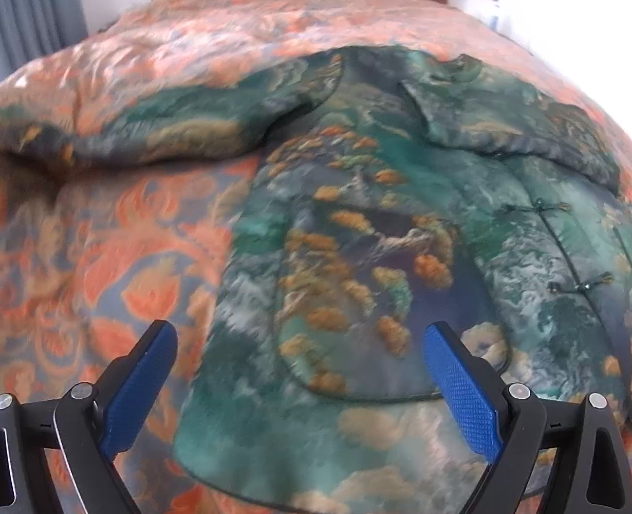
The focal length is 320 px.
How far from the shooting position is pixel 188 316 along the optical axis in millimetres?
184

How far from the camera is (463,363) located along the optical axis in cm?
8.6

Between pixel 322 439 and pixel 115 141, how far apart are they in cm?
29.8

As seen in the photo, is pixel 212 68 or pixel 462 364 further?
pixel 212 68

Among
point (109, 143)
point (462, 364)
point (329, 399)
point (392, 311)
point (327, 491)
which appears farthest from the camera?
point (109, 143)

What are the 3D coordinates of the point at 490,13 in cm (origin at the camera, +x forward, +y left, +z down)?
(138.4, -120.8, -157.9)

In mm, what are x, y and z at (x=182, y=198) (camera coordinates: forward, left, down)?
(245, 112, -48)

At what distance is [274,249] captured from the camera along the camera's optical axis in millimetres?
189

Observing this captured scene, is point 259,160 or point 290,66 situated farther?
point 290,66

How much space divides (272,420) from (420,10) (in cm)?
148.9

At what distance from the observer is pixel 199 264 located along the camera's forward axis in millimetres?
207

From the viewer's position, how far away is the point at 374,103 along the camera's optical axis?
0.328 m

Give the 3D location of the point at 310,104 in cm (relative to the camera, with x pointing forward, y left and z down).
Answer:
(32.0, 0.5, -16.8)

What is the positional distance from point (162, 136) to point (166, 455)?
0.265m

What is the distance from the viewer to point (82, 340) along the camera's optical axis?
166 mm

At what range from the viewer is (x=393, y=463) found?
0.116 metres

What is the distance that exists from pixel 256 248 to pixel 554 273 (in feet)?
0.708

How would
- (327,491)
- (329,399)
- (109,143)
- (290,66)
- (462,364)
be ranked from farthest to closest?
1. (290,66)
2. (109,143)
3. (329,399)
4. (327,491)
5. (462,364)

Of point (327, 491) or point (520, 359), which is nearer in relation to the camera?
point (327, 491)

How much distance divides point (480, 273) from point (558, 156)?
245 mm

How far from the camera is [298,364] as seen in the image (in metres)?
0.142

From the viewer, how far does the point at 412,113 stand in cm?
32.6

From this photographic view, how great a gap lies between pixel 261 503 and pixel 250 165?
0.262m
